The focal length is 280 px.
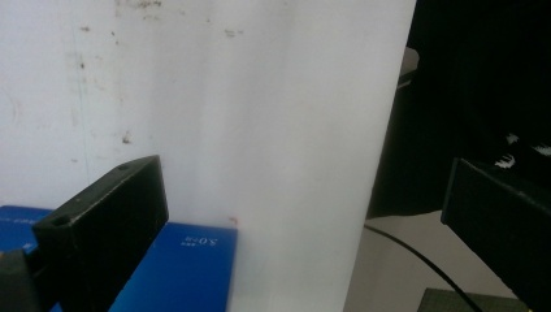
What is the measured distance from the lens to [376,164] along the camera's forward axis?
290mm

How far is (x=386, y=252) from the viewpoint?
0.939 m

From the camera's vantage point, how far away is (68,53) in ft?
0.817

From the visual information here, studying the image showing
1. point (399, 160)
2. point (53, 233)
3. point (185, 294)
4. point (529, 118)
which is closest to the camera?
point (53, 233)

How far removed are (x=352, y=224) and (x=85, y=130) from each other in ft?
0.948

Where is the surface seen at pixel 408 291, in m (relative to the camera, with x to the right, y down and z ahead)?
(0.476, 0.485, 1.003)

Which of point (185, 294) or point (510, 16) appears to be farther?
point (510, 16)

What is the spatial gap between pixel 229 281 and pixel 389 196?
28.4cm

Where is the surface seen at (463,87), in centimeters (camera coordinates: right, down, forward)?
(23.3, -8.5, 34.7)

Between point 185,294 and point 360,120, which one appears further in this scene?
point 360,120

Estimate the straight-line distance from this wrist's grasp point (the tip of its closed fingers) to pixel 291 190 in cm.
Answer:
18.4

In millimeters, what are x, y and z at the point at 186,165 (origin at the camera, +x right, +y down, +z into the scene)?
(-90, 9, 284)

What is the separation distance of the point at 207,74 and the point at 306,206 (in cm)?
16.5

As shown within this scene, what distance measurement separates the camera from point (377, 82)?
266 mm

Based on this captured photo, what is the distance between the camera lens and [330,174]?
292mm

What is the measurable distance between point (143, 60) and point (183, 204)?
0.478 feet

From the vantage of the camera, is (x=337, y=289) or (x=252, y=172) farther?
(x=337, y=289)

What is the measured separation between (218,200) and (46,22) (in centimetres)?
22.0

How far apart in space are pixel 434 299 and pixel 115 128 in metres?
1.186

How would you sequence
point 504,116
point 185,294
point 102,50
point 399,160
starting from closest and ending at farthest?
point 185,294 → point 102,50 → point 504,116 → point 399,160

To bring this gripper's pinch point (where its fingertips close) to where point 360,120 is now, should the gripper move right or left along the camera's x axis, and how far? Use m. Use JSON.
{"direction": "right", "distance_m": 0.073}

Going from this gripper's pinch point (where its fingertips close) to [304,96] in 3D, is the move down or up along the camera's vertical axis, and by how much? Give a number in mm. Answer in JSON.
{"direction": "up", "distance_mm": 64}

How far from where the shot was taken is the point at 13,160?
0.908 ft

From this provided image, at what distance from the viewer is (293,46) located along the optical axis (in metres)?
0.254

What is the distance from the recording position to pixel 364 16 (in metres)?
0.249

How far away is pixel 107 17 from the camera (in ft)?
0.792

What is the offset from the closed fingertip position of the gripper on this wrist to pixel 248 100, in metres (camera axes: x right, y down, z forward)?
(-0.035, -0.060, 0.153)
